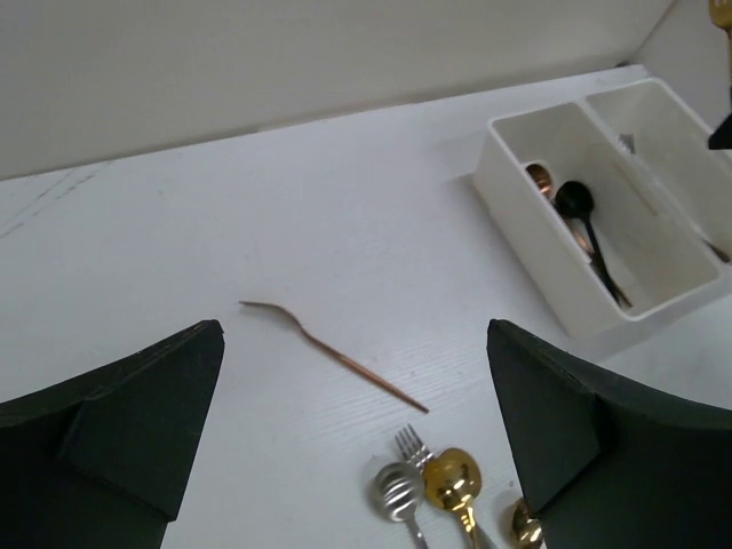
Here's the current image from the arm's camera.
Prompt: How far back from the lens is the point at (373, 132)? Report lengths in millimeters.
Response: 601 mm.

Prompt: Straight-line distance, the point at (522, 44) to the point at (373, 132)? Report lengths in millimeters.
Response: 258 mm.

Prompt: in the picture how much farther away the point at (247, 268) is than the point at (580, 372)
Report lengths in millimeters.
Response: 388 mm.

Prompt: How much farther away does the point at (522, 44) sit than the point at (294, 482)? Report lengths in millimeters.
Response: 244 mm.

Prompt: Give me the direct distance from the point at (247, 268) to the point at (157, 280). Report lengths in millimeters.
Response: 92 mm.

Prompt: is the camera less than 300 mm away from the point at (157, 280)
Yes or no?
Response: No.

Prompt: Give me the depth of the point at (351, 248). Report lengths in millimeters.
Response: 512 mm.

